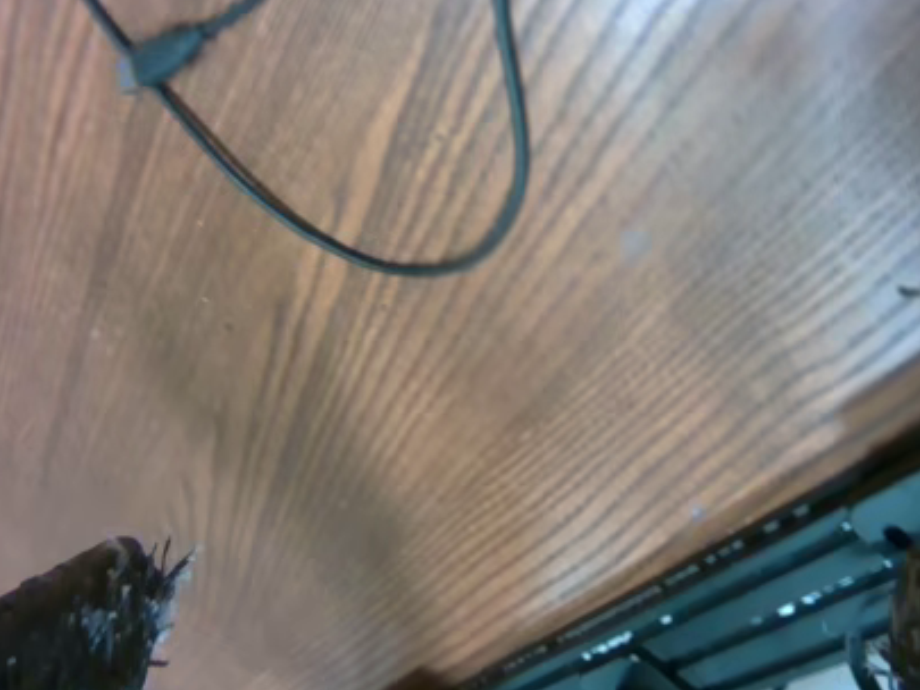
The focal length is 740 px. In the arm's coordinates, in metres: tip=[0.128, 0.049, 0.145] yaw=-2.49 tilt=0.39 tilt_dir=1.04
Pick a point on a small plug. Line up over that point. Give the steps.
Small plug: at (162, 55)
Going straight down, the gripper lands at: (726, 160)
Offset right in the image: about -0.204 m
Offset up in the image: about 0.013 m
Image right, in the arm's axes = (cos(yaw), sin(yaw)) = (cos(-2.49), sin(-2.49)) = (-0.795, -0.606)
Image up, in the arm's axes = (-sin(yaw), cos(yaw)) = (0.606, -0.795)
Move = offset right * image right + offset up * image up = -0.204 * (-0.795, -0.606) + 0.013 * (0.606, -0.795) = (0.170, 0.113) m
Goal = tip + move = (0.128, 0.049) + (0.170, 0.113) = (0.298, 0.162) m
Length of the move = sqrt(0.170^2 + 0.113^2) = 0.204 m
Already lined up (within 0.02 m)? 0.204 >= 0.02, so no
